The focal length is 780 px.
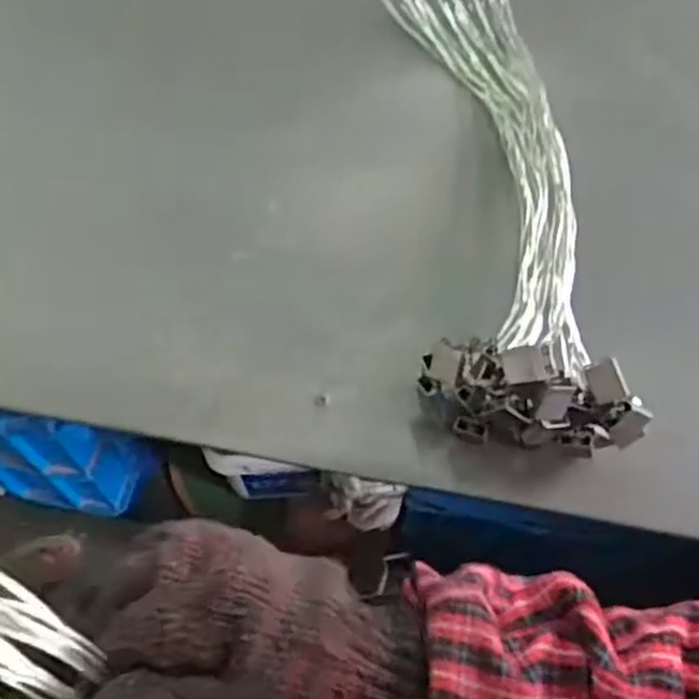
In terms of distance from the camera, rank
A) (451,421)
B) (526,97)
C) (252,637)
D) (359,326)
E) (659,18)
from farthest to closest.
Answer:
(659,18) > (526,97) > (359,326) > (451,421) > (252,637)

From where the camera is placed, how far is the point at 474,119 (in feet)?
2.919

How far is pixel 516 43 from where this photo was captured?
3.150 ft

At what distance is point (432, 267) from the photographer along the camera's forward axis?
2.683 ft

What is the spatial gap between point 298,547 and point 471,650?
116.4cm

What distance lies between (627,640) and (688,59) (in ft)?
2.953

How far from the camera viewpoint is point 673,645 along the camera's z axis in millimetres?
298

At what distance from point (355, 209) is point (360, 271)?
0.073 m

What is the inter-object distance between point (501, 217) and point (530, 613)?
55.7 cm

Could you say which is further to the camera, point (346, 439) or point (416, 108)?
point (416, 108)

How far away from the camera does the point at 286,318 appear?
0.781 meters

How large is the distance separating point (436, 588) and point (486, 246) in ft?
1.800

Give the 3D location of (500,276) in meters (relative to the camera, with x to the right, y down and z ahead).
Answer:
(0.151, -0.072, 0.786)

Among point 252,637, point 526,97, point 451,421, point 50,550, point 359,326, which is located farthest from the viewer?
point 526,97

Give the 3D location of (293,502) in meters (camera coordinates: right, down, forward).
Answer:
(-0.103, 0.280, 1.426)

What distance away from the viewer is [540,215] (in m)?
0.779

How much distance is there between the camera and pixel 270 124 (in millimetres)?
870

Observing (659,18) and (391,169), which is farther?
(659,18)

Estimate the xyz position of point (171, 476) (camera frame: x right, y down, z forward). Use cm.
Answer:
(-33.0, 23.6, 145.1)

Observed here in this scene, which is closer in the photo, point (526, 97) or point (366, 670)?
point (366, 670)

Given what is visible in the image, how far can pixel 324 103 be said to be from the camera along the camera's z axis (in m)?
0.884

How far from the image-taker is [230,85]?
0.905 meters

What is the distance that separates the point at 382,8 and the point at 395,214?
306mm
